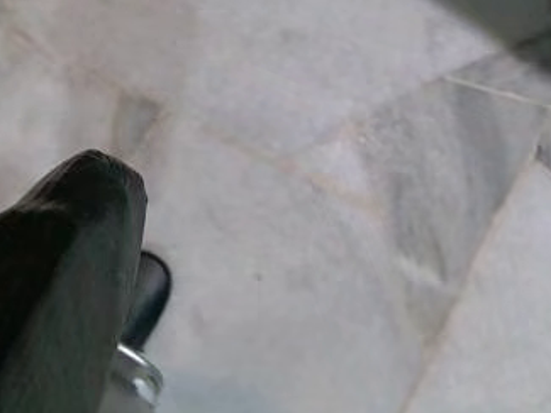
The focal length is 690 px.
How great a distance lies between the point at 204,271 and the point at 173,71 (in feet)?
0.630

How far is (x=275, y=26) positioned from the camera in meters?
0.654

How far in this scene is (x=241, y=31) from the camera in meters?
0.651

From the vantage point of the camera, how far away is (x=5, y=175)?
63.7 centimetres

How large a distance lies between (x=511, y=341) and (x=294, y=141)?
0.307m

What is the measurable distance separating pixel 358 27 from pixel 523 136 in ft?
0.677

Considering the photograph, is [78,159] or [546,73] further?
[546,73]

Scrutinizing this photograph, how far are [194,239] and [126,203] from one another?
0.573 meters

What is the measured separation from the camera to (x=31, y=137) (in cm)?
63.7

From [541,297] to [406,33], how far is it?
309 millimetres

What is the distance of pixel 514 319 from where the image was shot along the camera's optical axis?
71.3 centimetres

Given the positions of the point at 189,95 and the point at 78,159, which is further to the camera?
the point at 189,95

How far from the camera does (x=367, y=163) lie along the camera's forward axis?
678 mm

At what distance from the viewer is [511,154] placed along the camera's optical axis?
2.287 ft

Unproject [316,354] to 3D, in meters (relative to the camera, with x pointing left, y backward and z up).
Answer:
(-0.041, -0.689, -0.144)

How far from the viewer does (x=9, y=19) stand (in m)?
0.625

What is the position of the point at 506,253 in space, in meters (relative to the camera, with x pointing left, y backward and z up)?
(-0.238, -0.705, -0.048)

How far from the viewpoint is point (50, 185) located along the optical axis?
8.9 centimetres

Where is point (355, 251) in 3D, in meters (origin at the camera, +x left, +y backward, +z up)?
(-0.079, -0.684, -0.044)

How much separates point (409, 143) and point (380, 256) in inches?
4.61
